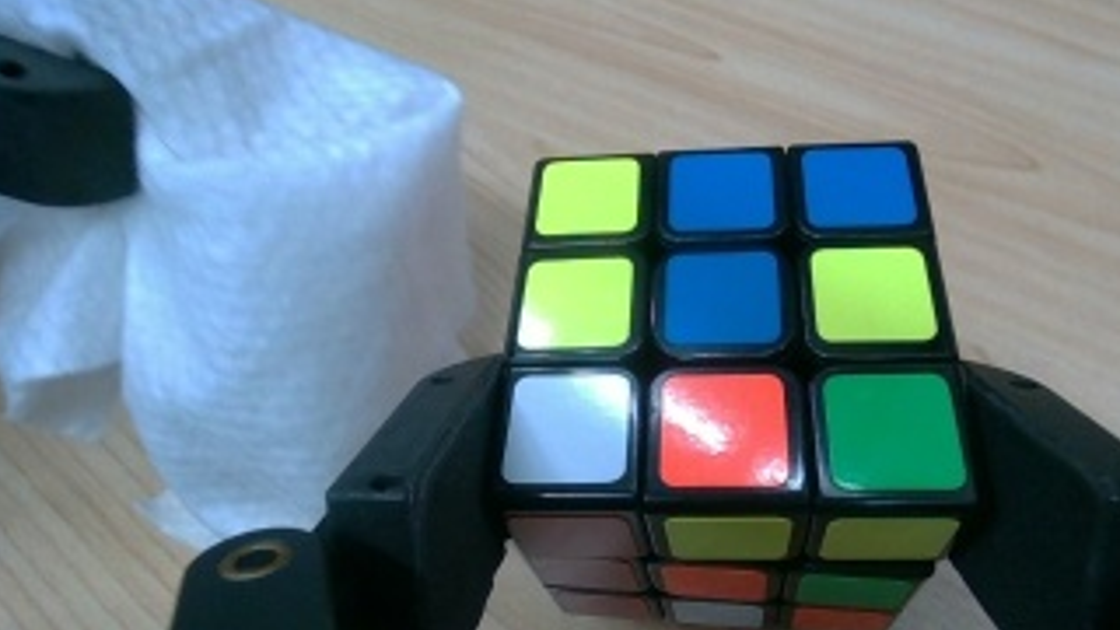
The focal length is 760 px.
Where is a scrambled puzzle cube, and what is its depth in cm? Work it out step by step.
Pixel: (729, 292)
Opposite edges: (505, 388), (957, 388)
Span in the image = 957 - 505 = 452 px
Real span ≈ 4.7 cm
Distance = focal length × real span / span in the image = 760 × 4.7 / 452 = 7.9 cm
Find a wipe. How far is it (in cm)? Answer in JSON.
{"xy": [257, 187], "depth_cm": 10.4}
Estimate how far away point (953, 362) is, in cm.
7.8
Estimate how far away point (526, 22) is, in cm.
25.7
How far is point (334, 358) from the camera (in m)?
0.121
